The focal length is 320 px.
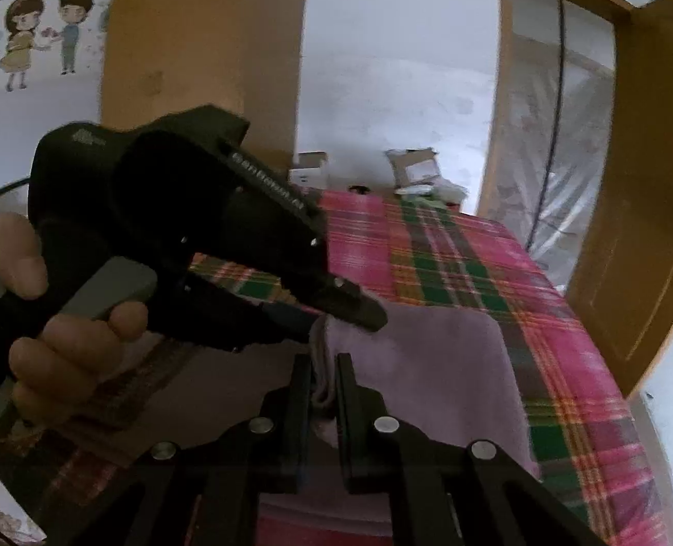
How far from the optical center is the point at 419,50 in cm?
118.3

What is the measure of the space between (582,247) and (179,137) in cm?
222.9

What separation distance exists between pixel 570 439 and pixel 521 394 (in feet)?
0.211

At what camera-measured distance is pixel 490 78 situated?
115.1 cm

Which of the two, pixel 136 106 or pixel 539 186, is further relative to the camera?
pixel 539 186

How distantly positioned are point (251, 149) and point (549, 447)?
1236 millimetres

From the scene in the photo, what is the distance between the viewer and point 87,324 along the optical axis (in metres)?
0.086

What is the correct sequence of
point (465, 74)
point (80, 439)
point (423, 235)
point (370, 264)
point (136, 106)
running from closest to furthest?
point (80, 439)
point (370, 264)
point (423, 235)
point (136, 106)
point (465, 74)

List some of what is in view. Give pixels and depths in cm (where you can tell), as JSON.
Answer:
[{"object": "plaid bed cover", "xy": [558, 320], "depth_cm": 32.5}, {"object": "open wooden door", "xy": [645, 207]}]

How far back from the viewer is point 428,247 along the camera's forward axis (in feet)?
1.574

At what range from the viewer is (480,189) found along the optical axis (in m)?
1.418

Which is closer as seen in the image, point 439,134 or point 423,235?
point 423,235

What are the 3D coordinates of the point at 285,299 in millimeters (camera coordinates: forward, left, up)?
(322, 53, -27)

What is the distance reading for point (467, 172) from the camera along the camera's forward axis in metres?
1.397

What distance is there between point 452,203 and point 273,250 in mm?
1276

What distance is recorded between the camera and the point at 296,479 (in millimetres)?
66

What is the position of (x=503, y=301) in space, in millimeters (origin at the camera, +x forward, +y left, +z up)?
(355, -211, -35)

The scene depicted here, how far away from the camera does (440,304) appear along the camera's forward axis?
33.8 centimetres
